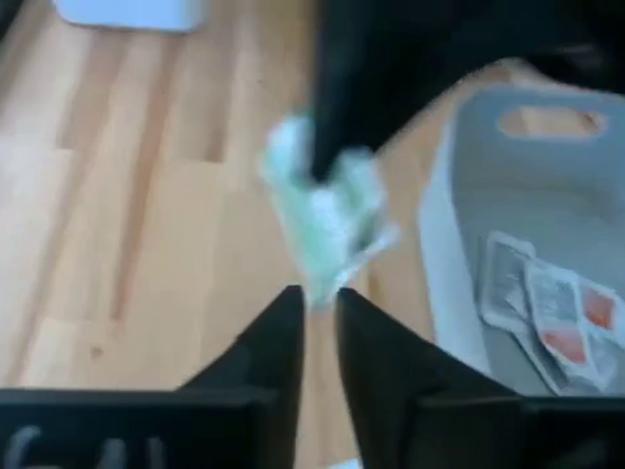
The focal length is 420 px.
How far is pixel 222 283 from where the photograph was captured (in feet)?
0.786

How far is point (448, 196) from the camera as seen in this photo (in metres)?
0.216

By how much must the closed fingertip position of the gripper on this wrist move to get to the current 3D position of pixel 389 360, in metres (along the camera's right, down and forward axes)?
(0.009, 0.001, -0.040)

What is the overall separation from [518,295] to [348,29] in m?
0.196

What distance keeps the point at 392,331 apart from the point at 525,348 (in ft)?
0.614

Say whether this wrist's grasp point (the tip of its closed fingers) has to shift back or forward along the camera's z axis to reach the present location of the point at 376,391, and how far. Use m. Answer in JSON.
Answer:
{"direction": "back", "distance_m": 0.035}

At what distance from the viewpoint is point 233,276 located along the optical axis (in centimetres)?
24.2

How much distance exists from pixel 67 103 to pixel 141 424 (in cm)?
32.9

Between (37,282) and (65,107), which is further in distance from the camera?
(65,107)

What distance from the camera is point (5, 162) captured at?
0.867ft

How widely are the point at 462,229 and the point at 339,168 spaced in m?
0.171

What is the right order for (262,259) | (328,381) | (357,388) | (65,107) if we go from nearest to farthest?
(357,388), (328,381), (262,259), (65,107)

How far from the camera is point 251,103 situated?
1.035 ft

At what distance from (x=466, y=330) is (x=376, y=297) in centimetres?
6.1

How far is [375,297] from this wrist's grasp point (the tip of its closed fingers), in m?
0.140

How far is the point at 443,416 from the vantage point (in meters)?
0.053

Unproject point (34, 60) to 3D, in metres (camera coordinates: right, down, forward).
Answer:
(-0.216, -0.135, 0.314)

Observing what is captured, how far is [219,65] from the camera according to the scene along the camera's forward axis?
33.3 centimetres

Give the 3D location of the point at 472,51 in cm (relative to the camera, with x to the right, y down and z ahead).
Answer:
(4.4, -5.1, 11.9)

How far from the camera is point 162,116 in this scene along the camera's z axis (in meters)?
0.299

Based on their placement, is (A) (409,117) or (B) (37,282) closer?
(A) (409,117)

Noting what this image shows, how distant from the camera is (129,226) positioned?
0.252 meters

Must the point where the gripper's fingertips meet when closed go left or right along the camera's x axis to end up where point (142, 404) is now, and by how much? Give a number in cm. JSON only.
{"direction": "left", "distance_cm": 1.7}

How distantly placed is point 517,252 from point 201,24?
305 mm

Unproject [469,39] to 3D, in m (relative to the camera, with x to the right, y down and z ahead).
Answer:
(0.042, -0.053, 0.117)

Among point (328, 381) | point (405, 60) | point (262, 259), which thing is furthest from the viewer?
point (262, 259)

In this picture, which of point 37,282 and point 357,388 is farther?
point 37,282
